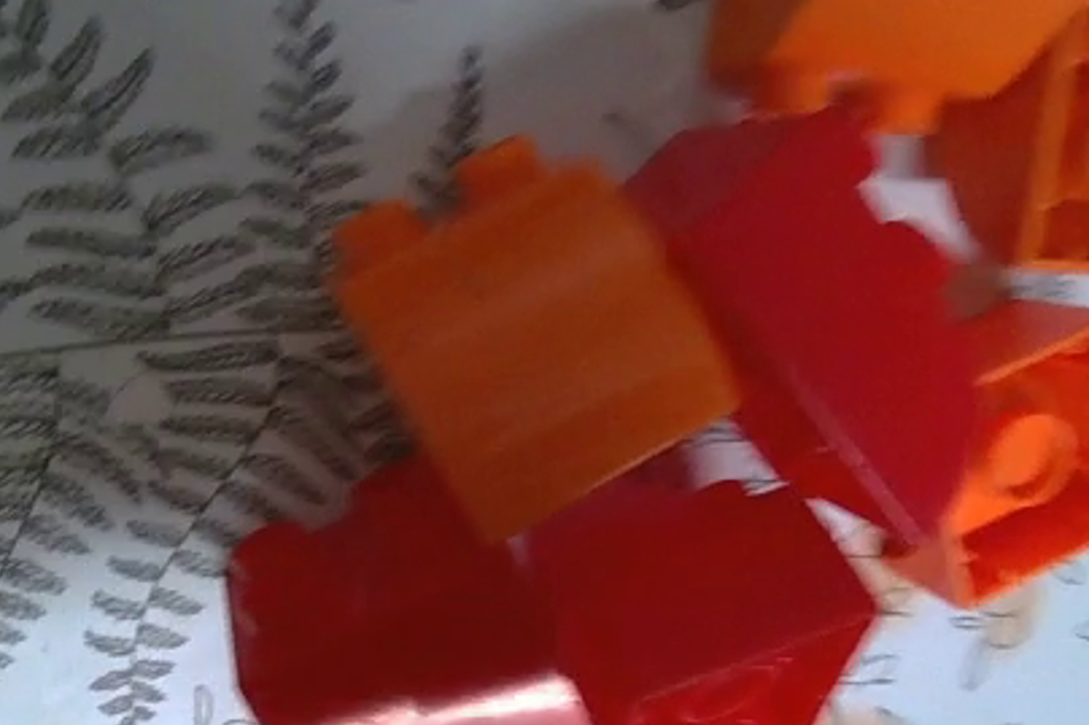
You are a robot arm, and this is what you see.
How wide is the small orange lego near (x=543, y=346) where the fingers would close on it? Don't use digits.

Three centimetres

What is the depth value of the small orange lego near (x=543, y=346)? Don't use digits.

Eleven centimetres

